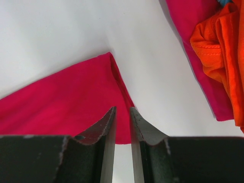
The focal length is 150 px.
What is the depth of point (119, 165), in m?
0.302
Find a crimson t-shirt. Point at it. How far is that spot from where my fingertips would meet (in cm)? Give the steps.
Where the fingertips would meet: at (122, 109), depth ≈ 14.9 cm
Crimson t-shirt: at (65, 99), depth ≈ 25.9 cm
Ahead = object depth − fingertip depth = 25.9 − 14.9 = 11.0 cm
Right of the fingertips ≈ -10.1 cm
Down from the fingertips ≈ -0.5 cm
Total distance = √(ahead² + right² + down²) = √(11.0² + (-10.1)² + (-0.5)²) = 14.9 cm
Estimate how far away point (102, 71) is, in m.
0.242
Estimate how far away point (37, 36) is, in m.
0.242
